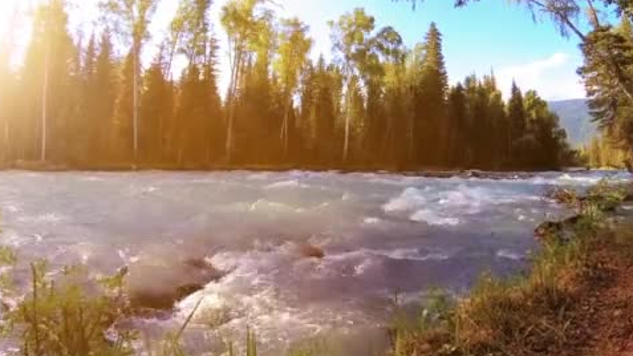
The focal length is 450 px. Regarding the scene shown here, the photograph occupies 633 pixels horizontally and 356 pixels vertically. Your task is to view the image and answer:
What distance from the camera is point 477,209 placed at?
11.4 meters

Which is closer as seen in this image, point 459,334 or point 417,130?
point 459,334

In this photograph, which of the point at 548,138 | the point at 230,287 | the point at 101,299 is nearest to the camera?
the point at 101,299

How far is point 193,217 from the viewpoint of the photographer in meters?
9.53

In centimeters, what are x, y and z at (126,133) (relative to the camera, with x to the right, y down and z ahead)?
(-1498, -352, 3585)

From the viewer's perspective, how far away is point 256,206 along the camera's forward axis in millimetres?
10944

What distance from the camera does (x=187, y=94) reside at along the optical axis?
122 feet

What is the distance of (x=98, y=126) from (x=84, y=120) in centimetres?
126

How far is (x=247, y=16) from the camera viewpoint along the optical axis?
33698 mm

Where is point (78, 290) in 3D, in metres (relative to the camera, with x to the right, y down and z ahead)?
(-1.02, 0.48, 1.96)

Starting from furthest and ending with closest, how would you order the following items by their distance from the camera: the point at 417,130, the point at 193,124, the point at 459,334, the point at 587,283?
the point at 417,130
the point at 193,124
the point at 587,283
the point at 459,334

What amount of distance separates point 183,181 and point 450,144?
128 feet

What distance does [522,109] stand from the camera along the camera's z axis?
60.0 m

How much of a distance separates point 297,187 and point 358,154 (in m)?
31.1

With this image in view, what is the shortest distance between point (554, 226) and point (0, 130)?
3974 centimetres

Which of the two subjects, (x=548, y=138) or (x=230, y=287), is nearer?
(x=230, y=287)

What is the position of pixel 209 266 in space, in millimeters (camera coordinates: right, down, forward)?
(-1453, 1192, 6144)

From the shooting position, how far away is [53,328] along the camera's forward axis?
2003 mm

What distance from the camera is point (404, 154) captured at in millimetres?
48508

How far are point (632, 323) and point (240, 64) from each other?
3577 cm

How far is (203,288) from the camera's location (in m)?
5.21

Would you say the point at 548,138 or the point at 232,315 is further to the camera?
the point at 548,138

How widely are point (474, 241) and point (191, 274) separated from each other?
15.3 ft
